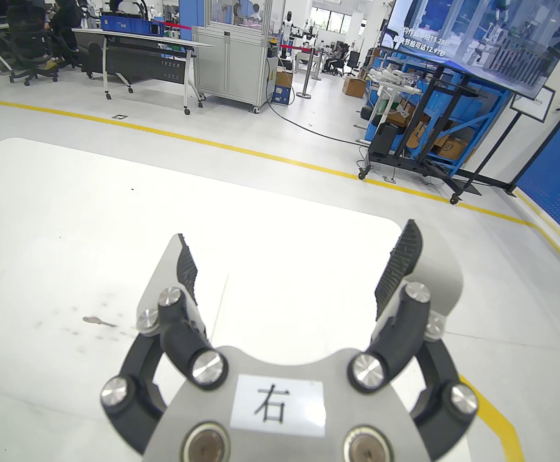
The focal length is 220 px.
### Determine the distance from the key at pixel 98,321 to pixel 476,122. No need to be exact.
Looks like 328 centimeters.

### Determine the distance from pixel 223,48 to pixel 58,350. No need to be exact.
Looks like 343 centimeters.

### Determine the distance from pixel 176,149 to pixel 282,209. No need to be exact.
Looks like 194 centimeters.

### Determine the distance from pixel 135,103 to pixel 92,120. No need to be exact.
Looks like 66 centimeters.

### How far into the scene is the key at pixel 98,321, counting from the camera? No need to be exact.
Looks like 26 centimeters.

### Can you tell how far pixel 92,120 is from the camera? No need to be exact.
Pixel 92,120 sits about 213 centimeters away.

